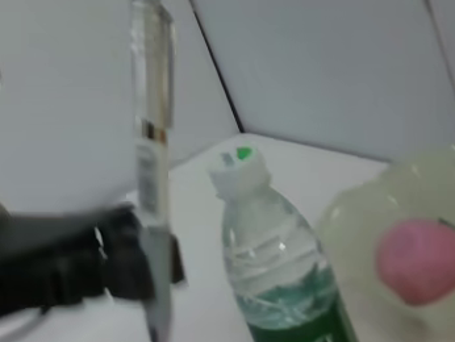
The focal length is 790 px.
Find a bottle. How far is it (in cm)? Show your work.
Location: (279, 271)
Edges: (241, 309), (333, 275)
Apparent span = √((333 − 241)² + (309 − 275)²) = 98 px
Actual span ≈ 5.7 cm
Distance from the camera = focal length × actual span / apparent span = 790 × 5.7 / 98 = 45.9 cm
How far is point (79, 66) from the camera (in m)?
0.970
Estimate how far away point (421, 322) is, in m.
0.547
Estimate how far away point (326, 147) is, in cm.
88.9
